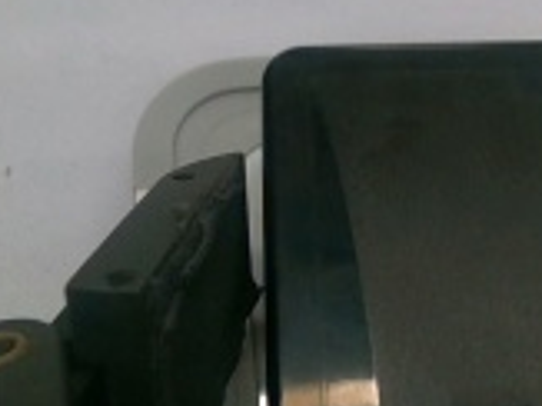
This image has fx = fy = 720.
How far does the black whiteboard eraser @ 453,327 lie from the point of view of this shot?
about 7.9 centimeters
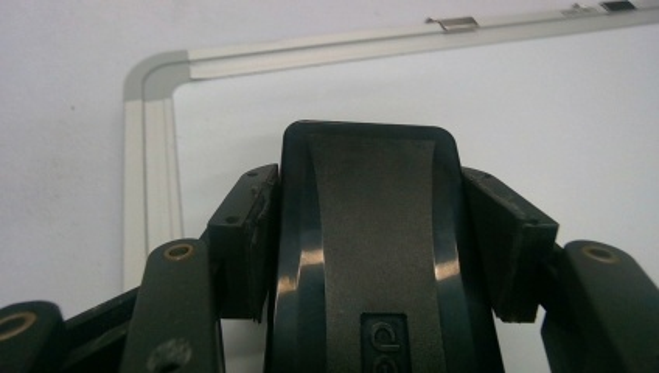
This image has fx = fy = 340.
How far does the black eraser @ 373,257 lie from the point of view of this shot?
about 7.5 centimeters
